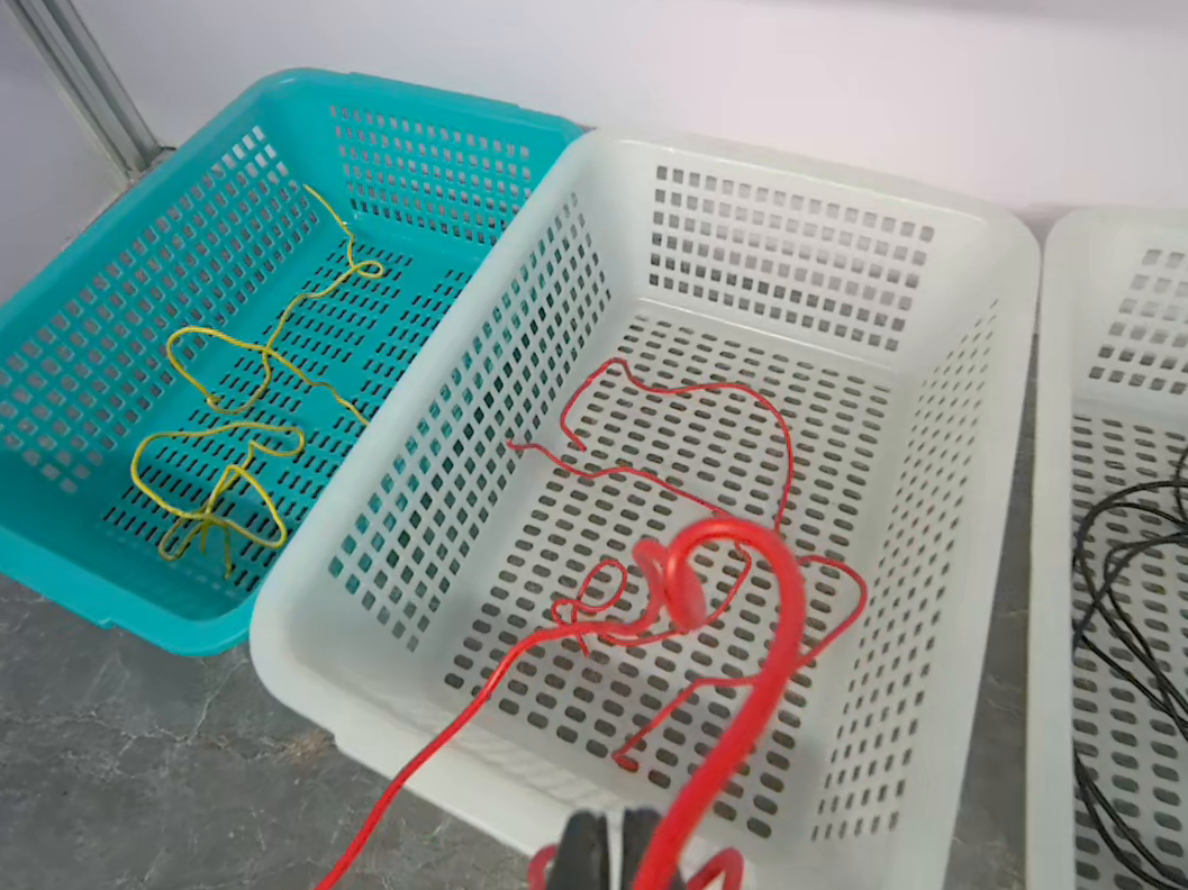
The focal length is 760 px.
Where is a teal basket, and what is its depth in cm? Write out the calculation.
Location: (1, 452)
Edges: (26, 585), (361, 76)
Apparent size = sqrt((361 - 26)^2 + (585 - 76)^2) = 609 px
Physical size ≈ 35.8 cm
Depth = focal length * physical size / apparent size = 760 * 35.8 / 609 = 44.7 cm
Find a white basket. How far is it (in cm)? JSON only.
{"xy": [840, 288], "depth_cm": 45.2}
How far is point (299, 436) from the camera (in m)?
0.479
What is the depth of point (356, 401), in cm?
49.8
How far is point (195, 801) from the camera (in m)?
0.368
